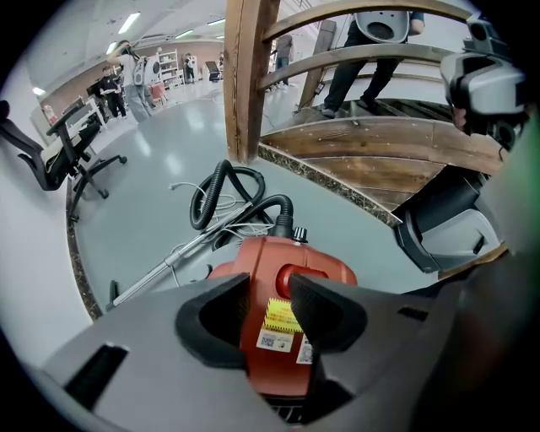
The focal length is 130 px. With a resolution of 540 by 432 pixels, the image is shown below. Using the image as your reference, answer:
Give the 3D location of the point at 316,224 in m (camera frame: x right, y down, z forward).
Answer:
(0.246, 0.058, 0.648)

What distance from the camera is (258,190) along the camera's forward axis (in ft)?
2.10

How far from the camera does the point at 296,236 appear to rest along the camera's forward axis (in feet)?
0.58

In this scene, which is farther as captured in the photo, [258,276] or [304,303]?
[258,276]

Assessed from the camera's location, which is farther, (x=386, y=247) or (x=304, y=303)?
(x=386, y=247)

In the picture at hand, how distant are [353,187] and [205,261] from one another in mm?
883

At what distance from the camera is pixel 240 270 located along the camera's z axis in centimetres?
11.6

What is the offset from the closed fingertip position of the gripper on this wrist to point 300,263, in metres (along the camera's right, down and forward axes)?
(0.024, -0.001, 0.016)

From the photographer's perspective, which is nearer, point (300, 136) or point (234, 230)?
point (234, 230)

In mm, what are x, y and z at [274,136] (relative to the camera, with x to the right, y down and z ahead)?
(26, -470, 708)

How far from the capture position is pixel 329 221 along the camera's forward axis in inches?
26.30

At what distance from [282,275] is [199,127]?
1.47 m

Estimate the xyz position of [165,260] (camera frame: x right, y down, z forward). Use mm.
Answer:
(-392, 177, 383)

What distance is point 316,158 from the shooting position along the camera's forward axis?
27.15 inches

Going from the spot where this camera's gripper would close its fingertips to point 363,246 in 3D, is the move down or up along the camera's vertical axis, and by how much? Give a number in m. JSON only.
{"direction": "down", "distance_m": 0.136}

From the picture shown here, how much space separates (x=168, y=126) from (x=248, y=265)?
179.1 cm

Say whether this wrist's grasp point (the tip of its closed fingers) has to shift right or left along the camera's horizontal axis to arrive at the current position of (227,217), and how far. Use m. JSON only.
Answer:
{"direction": "left", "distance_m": 0.194}

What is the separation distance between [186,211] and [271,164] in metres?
0.61

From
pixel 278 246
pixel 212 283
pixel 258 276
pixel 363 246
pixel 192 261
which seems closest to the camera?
pixel 212 283

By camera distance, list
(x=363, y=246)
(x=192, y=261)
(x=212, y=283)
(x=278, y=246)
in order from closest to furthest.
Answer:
(x=212, y=283) < (x=278, y=246) < (x=192, y=261) < (x=363, y=246)

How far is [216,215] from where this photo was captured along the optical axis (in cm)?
58.1

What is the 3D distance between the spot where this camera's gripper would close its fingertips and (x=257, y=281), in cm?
2.2

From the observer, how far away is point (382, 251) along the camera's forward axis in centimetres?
60.7

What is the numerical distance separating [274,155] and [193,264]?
0.77 meters

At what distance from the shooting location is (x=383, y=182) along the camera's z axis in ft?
1.85

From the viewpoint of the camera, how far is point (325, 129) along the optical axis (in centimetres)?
54.3

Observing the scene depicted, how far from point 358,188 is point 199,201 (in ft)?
2.96
